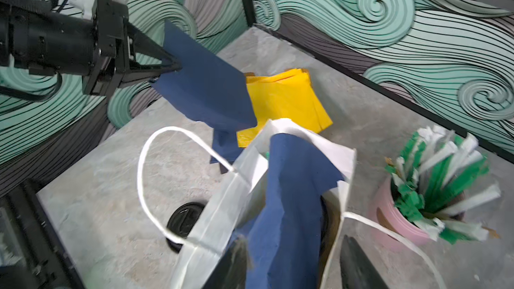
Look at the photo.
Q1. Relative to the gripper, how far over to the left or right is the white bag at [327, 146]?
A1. Right: 1.7 inches.

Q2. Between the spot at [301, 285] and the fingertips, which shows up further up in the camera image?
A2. The fingertips.

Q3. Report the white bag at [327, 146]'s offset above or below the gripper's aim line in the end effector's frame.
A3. Down: 2.4 inches.

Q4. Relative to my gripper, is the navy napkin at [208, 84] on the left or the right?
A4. Left.

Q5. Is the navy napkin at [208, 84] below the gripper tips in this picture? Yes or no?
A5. No.

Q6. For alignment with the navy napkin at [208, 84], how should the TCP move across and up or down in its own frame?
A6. Left: 5.0 inches, down: 1.5 inches.

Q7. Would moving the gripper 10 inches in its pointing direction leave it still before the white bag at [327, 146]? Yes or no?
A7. No.

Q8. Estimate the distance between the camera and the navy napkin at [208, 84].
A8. 14.7 inches.

